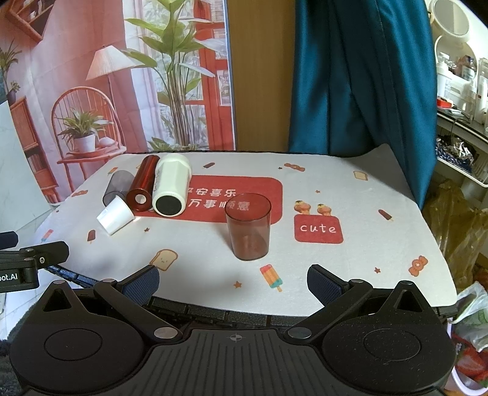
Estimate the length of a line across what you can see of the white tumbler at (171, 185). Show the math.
Physical size ~ 7.2 cm
Edges: (154, 183), (188, 187)
Size in pixels = sqrt((188 - 154)**2 + (187 - 183)**2) = 34 px
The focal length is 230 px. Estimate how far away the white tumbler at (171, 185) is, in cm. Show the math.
Distance = focal length * physical size / size in pixels = 230 * 7.2 / 34 = 48.7 cm
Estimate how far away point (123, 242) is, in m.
0.417
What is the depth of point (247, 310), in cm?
30.1
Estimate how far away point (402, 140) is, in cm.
40.3
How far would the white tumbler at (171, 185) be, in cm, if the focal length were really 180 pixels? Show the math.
Distance = focal length * physical size / size in pixels = 180 * 7.2 / 34 = 38.1 cm
